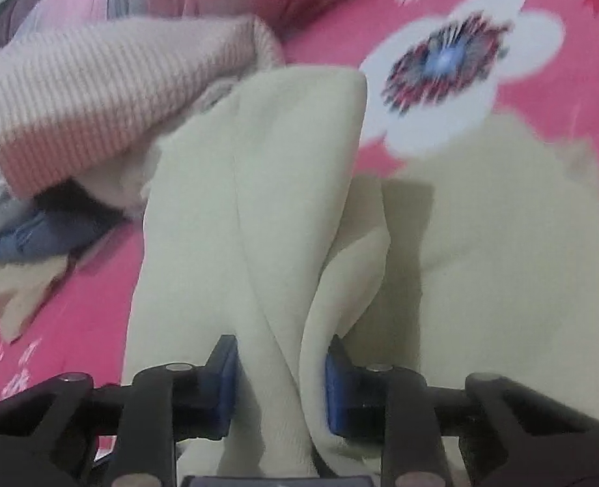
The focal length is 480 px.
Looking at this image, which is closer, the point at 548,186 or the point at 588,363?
the point at 588,363

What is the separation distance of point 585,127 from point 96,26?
0.640 m

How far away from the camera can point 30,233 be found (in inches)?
25.63

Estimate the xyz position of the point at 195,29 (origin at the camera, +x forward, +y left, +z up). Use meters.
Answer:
(0.613, 0.141, 0.295)

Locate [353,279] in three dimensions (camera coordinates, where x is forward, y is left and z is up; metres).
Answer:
(0.145, -0.016, -0.011)

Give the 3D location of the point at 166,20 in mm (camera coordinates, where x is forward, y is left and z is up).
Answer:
(625, 189, 318)

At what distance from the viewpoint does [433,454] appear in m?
0.067

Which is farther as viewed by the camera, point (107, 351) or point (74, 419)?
point (107, 351)

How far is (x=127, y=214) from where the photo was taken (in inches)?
25.84

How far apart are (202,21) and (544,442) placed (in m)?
0.689

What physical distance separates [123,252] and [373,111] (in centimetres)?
35.8

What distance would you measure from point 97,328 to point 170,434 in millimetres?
473

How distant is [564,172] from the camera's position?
22.6 centimetres

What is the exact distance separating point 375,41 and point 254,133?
0.401 m

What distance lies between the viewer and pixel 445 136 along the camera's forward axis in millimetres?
352

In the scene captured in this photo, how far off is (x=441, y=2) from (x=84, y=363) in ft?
1.827

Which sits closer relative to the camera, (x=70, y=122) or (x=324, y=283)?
(x=324, y=283)

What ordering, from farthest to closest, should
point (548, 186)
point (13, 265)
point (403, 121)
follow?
point (13, 265)
point (403, 121)
point (548, 186)

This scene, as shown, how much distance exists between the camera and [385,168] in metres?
0.374

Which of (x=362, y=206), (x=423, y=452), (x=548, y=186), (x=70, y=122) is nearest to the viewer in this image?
(x=423, y=452)

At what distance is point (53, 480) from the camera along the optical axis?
2.15 inches

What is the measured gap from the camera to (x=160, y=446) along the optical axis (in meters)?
0.066

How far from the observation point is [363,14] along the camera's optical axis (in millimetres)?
597
